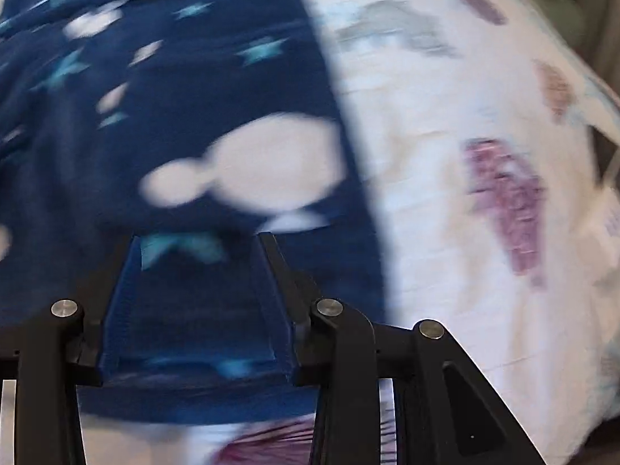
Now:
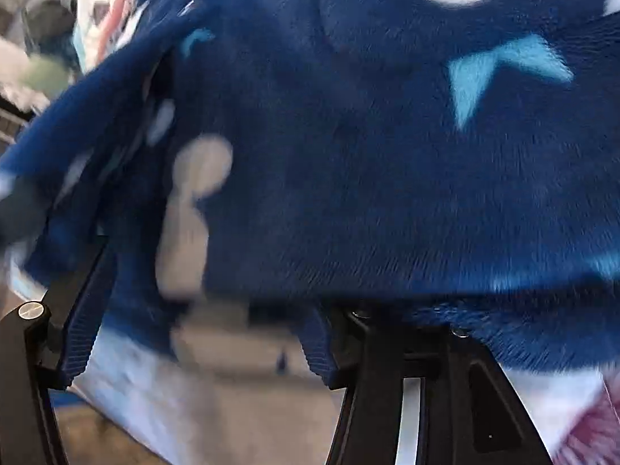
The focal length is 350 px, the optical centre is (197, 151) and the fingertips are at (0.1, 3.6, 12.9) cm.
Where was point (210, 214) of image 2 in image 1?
out of view
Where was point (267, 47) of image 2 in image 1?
[50, 171]
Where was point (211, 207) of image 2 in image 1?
out of view
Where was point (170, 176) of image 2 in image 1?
out of view
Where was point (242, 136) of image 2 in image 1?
[20, 233]
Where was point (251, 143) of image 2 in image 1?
[24, 240]
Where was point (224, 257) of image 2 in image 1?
out of view
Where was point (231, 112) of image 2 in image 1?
[17, 213]
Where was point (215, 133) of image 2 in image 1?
[4, 224]
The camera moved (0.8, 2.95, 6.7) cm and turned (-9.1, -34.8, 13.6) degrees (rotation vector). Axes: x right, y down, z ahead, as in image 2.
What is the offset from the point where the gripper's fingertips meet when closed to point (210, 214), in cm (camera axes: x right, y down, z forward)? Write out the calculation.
In image 1: out of view, so can't triangulate
Estimated depth ≈ 12.9 cm
Right of the camera = (x - centre x) * depth / focal length = (210 - 197) * 12.9 / 350 = 0.5 cm
Down from the camera = (y - centre y) * depth / focal length = (214 - 151) * 12.9 / 350 = 2.3 cm
Offset = (right, down, depth) - fingertips = (0.5, 2.3, 12.9) - (0.1, 3.6, 12.9) = (0.4, -1.3, 0.0) cm
Would closing now pinch that exact spot? maybe
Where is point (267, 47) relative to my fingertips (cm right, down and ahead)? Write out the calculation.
In image 1: (50, 171)
Lens distortion: too large to triangulate
Estimated depth ≈ 13.5 cm
Right of the camera ≈ 2.8 cm
Down from the camera ≈ -4.2 cm
Offset = (right, down, depth) - fingertips = (2.8, -4.2, 13.5) - (0.1, 3.6, 12.9) = (2.7, -7.8, 0.6) cm
Would closing now pinch that exact spot? no
